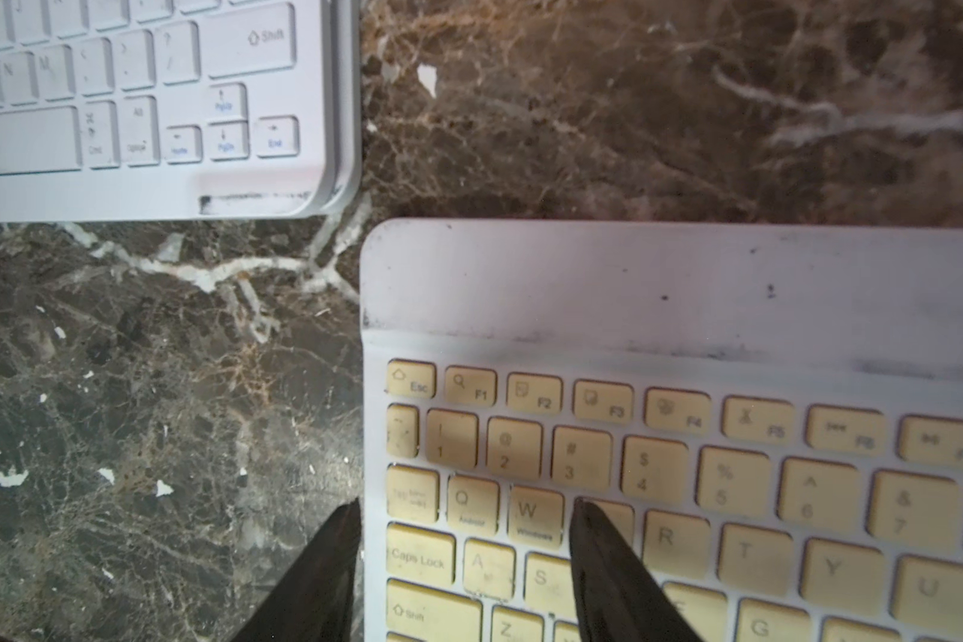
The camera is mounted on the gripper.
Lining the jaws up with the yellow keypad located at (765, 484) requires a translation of 2.7 in right and 0.4 in up.
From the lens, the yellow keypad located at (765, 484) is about 3.6 in away.
